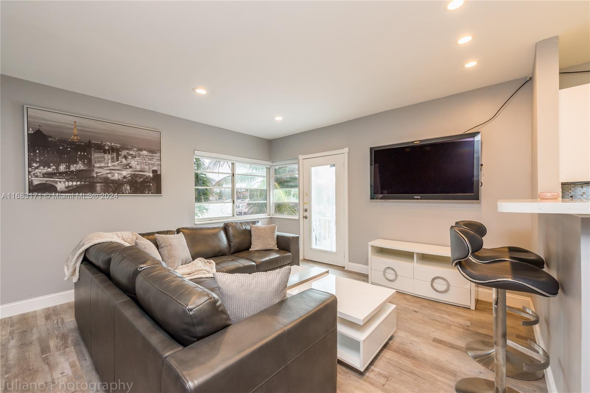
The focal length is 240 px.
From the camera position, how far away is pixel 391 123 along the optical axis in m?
3.59

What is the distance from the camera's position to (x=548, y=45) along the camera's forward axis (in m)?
2.01

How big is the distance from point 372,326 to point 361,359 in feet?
0.82

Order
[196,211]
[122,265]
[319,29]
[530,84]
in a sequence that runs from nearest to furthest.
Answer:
1. [122,265]
2. [319,29]
3. [530,84]
4. [196,211]

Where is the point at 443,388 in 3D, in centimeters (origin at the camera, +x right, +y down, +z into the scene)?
(97, 126, 156)

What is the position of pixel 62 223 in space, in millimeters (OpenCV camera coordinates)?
(-2762, 326, 2820)

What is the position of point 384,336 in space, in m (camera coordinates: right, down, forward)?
(0.74, 1.16, 1.97)

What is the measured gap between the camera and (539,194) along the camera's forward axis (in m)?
1.81

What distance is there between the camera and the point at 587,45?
2084mm

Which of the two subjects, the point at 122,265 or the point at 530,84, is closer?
the point at 122,265

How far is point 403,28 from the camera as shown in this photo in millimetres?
1843

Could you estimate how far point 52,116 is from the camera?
8.98 ft

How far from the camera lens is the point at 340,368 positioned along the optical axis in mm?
1769

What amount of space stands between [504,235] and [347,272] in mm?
2108

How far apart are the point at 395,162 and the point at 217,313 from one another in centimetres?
322

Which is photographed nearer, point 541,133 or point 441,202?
point 541,133

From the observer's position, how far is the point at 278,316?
3.56ft

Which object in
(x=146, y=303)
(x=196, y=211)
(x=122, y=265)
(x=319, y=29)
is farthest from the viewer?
(x=196, y=211)

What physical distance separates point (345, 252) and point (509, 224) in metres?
2.20

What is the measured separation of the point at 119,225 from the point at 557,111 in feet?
16.0

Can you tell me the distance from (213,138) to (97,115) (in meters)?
1.64

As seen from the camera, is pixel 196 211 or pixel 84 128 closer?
pixel 84 128

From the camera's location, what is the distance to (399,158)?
11.3 feet
